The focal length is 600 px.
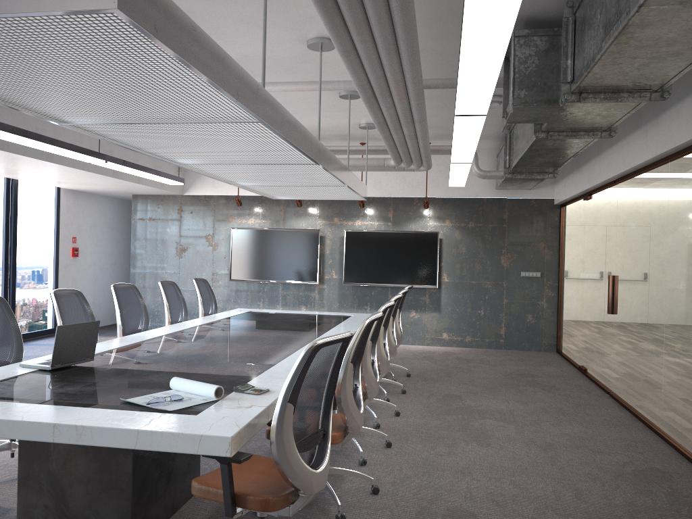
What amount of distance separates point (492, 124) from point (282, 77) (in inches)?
129

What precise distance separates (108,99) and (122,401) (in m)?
1.59

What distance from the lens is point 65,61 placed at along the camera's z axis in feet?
8.46

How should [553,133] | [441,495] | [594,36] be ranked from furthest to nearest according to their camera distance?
[553,133] > [441,495] > [594,36]

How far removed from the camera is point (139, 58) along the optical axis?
2.52m

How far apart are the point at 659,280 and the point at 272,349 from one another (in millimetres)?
3496

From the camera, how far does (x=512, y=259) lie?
10.0 metres

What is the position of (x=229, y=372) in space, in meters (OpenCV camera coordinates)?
(-0.74, 0.72, 3.83)

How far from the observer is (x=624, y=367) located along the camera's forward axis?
6337mm

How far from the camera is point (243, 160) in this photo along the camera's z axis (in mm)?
5218

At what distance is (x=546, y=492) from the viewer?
390 cm

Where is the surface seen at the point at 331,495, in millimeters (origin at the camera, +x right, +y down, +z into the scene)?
(-85, 1375, 3490)

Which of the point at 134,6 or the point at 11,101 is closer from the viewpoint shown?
the point at 134,6

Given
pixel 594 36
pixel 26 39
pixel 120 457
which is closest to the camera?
pixel 26 39

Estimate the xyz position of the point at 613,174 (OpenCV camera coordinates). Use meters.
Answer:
(2.89, -0.91, 6.47)

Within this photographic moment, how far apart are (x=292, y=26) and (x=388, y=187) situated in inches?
223

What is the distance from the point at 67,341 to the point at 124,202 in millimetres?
9299

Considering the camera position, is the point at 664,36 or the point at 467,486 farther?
the point at 467,486

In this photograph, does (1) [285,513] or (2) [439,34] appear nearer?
(1) [285,513]

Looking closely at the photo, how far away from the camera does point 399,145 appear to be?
694 cm

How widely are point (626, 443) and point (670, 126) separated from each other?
2.63m

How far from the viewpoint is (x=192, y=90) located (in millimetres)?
2990

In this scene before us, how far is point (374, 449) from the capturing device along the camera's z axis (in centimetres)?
468
